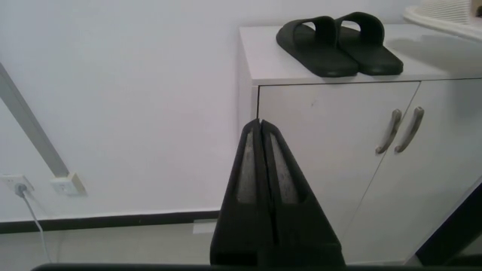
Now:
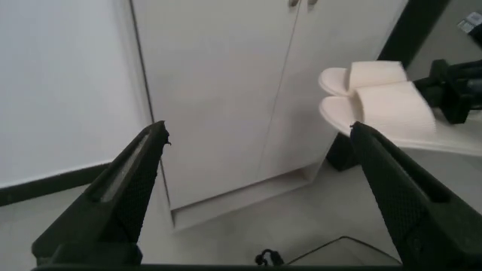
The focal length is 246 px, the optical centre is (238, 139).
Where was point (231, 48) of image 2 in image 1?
[326, 182]
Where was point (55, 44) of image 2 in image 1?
[202, 134]
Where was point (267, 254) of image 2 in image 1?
out of view
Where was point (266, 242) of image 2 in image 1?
out of view
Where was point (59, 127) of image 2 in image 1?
[187, 181]
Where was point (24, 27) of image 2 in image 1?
[189, 124]
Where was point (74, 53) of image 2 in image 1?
[212, 140]
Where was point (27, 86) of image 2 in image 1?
[178, 155]
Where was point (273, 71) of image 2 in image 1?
[358, 196]
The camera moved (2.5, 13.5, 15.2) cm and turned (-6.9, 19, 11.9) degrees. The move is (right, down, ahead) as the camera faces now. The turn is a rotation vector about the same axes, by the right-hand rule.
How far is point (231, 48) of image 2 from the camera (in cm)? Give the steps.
In image 1: (326, 182)
Lens distortion: small
Corrected for the turn = (326, 182) rotated by (6.9, -19, -11.9) degrees = (244, 141)
Shift in y = 141 − 48 = 93 px
Pixels from centre = 141 − 139 = 2 px
Depth = (focal length × move down − pixels from centre × move ahead) / shift = (246 × 13.5 − 2 × 15.2) / 93 = (3321 − 30.4) / 93 = 3290.6 / 93 = 35.4 cm
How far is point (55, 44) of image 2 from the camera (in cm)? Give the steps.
In image 1: (202, 134)
Lens distortion: small
Corrected for the turn = (202, 134) rotated by (6.9, -19, -11.9) degrees = (107, 120)
Shift in y = 120 − 44 = 76 px
Pixels from centre = 120 − 139 = -19 px
Depth = (focal length × move down − pixels from centre × move ahead) / shift = (246 × 13.5 − (-19) × 15.2) / 76 = (3321 − (-288.8)) / 76 = 3609.8 / 76 = 47.5 cm
